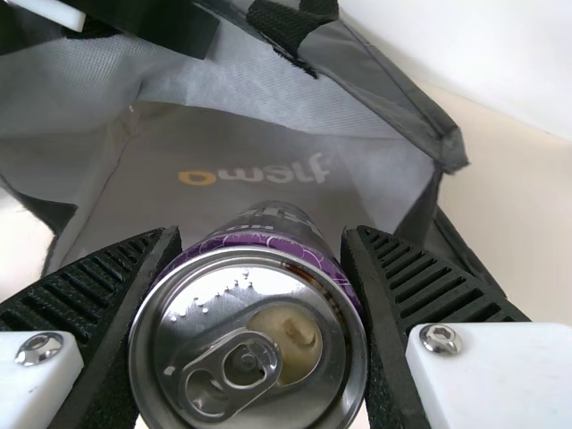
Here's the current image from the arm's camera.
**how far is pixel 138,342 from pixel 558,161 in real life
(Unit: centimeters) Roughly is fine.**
42 centimeters

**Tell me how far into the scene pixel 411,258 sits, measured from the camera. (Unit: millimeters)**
95 millimeters

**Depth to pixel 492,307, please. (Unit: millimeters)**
75 millimeters

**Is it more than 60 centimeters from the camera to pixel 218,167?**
no

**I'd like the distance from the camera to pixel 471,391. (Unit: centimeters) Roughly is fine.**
5 centimeters

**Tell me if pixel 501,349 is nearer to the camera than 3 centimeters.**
no

